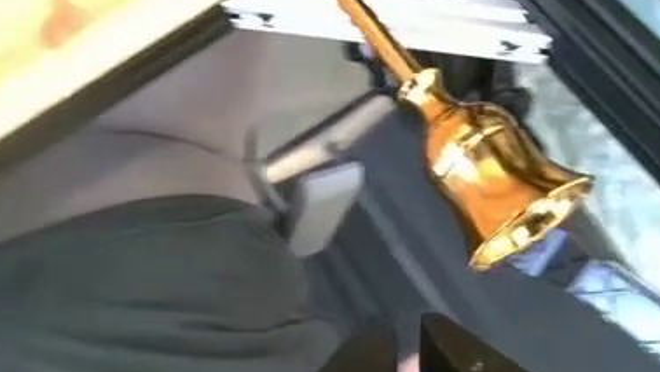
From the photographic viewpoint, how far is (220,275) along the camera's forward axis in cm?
60.6

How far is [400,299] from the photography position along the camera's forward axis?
1.81 meters

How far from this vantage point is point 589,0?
0.23m

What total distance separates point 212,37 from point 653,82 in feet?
0.69

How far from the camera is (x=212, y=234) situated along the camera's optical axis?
2.009ft

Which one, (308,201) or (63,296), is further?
(308,201)

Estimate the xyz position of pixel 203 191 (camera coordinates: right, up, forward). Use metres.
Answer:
(-0.136, -0.007, 0.623)

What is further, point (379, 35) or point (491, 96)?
point (491, 96)

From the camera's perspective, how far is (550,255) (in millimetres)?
456

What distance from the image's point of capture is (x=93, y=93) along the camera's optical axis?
29.2 centimetres

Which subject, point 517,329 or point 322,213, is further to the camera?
point 517,329

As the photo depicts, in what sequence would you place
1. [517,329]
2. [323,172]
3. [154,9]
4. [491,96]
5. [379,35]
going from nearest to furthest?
[379,35] → [154,9] → [491,96] → [323,172] → [517,329]

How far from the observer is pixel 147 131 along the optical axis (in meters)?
0.59

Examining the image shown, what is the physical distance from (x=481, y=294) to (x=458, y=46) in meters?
1.59

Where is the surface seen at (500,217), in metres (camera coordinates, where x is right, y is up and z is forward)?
(0.036, -0.007, 0.116)

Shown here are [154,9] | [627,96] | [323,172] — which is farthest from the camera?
[323,172]

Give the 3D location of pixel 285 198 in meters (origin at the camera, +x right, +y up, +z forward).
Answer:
(-0.062, -0.019, 0.815)

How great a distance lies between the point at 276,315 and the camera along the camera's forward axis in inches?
25.74

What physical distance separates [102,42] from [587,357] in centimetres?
166.2

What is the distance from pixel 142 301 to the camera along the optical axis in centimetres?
54.6

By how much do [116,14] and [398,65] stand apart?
174 mm

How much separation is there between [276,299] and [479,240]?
0.57 meters
